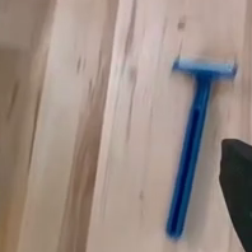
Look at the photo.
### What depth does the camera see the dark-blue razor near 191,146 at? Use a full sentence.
The dark-blue razor near 191,146 is at a depth of 27.6 centimetres.

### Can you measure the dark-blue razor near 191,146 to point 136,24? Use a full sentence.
The distance from the dark-blue razor near 191,146 to point 136,24 is 9.2 centimetres.

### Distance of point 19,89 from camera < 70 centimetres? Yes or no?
yes

